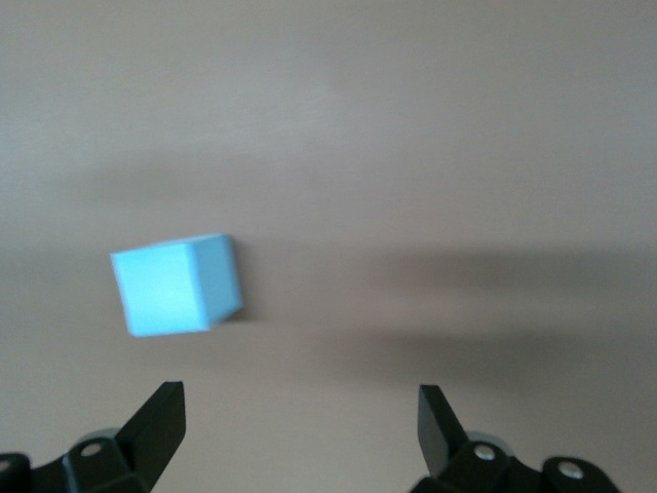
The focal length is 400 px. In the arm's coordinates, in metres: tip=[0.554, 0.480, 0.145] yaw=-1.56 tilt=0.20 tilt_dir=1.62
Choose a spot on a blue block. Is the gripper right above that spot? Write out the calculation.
Blue block: pixel (179, 287)
Spot straight below the gripper: (352, 302)
Error right in the image ~ -0.106 m
Error up in the image ~ 0.024 m
Image right, in the arm's axes = (cos(yaw), sin(yaw)) = (cos(-1.56), sin(-1.56)) = (0.011, -1.000)
Image up, in the arm's axes = (-sin(yaw), cos(yaw)) = (1.000, 0.011)
Move = error right * image right + error up * image up = -0.106 * (0.011, -1.000) + 0.024 * (1.000, 0.011) = (0.023, 0.106) m
Goal = tip + move = (0.554, 0.480) + (0.023, 0.106) = (0.577, 0.586) m
Length of the move = sqrt(0.023**2 + 0.106**2) = 0.108 m
Lined up (within 0.02 m)? 0.108 >= 0.02, so no
